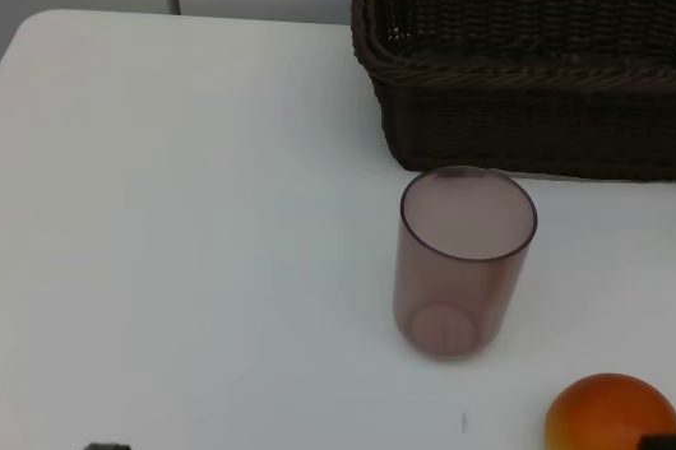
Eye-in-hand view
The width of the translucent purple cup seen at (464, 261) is 6.5 cm.
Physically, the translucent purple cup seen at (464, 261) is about 10.9 cm in length.
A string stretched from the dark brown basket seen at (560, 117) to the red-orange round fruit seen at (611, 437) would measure 21.3 cm.
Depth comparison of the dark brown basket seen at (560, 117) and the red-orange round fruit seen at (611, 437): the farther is the dark brown basket.
